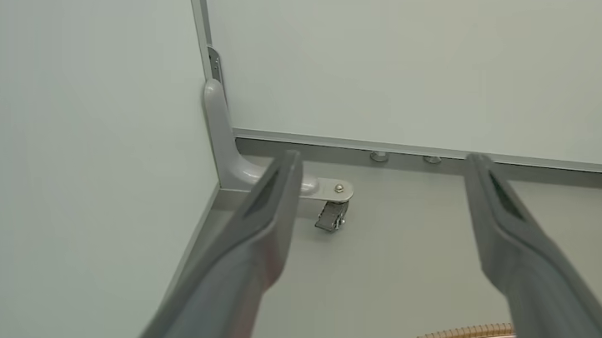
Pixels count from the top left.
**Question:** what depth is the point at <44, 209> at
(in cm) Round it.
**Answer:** 31 centimeters

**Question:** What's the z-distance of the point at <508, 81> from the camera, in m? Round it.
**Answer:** 0.60 meters

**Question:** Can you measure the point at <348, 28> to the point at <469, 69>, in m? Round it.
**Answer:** 0.20 meters

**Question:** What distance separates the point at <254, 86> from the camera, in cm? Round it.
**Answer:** 69 centimeters

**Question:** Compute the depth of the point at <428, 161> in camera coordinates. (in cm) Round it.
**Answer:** 80 centimeters

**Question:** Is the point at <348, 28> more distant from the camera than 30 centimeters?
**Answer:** yes

